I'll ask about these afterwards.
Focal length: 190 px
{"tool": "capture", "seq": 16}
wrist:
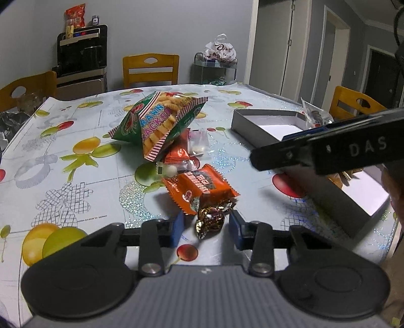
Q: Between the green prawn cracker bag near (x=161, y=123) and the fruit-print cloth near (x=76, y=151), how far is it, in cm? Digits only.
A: 16.6
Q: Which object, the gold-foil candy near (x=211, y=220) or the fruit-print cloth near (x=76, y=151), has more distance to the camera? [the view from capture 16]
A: fruit-print cloth
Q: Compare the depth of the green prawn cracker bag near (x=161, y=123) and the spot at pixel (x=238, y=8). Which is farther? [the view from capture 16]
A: spot at pixel (x=238, y=8)
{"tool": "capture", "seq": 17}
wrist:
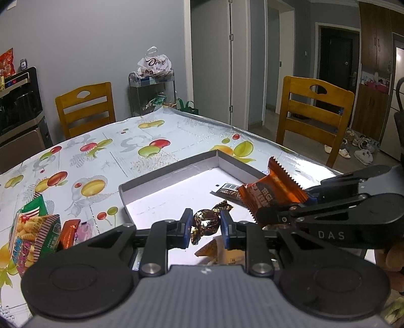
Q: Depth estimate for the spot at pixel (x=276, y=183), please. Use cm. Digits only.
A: 17.5
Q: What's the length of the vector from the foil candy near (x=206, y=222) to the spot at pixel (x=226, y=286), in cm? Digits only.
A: 8.6
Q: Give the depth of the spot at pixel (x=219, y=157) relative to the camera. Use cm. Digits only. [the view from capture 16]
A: 27.0
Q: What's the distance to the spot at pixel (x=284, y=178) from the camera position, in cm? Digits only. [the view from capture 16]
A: 23.9
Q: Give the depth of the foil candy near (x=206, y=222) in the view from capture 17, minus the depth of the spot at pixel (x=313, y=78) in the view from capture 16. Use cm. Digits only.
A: -196.9
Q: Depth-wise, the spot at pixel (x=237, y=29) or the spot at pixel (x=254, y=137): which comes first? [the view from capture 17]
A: spot at pixel (x=254, y=137)
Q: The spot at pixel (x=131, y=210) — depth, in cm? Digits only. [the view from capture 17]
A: 26.4
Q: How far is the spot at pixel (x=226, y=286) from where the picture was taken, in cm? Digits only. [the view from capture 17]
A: 5.1
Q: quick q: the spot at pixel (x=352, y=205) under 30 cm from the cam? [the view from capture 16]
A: Yes.
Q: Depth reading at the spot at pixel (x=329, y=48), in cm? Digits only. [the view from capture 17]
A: 252.7
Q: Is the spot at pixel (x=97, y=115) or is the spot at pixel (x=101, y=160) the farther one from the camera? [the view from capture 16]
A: spot at pixel (x=97, y=115)
